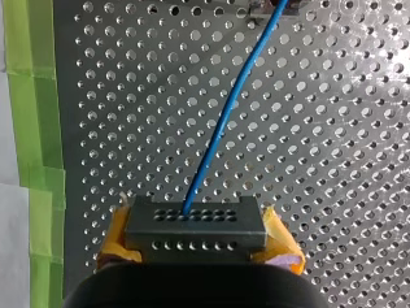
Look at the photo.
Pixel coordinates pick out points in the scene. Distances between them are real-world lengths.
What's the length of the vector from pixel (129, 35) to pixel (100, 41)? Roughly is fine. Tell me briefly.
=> Around 0.03 m, point to point.
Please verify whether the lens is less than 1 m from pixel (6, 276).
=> yes
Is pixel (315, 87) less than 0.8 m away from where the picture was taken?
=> yes
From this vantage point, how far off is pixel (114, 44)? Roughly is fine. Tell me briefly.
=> Somewhere near 0.37 m.
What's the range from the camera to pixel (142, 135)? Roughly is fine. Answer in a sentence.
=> I'd say 0.39 m.
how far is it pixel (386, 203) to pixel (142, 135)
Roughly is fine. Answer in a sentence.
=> That's roughly 0.25 m.
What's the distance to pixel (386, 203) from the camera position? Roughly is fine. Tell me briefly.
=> Somewhere near 0.39 m.
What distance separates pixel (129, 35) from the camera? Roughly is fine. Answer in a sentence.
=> Pixel (129, 35) sits about 0.36 m away.
